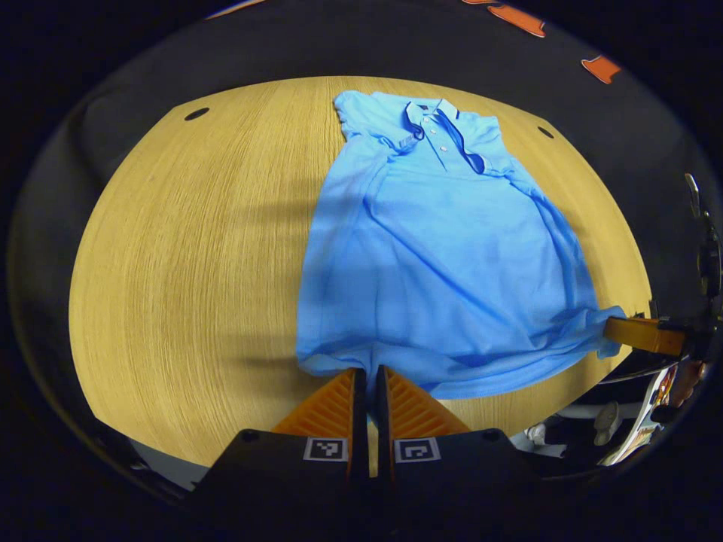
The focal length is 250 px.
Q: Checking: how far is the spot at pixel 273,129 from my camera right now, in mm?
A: 277
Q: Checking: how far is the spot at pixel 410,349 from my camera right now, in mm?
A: 172
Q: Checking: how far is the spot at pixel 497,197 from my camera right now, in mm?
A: 252
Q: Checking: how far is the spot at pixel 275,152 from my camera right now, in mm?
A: 255
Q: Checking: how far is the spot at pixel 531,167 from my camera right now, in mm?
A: 300
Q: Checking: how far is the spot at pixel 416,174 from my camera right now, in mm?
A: 250
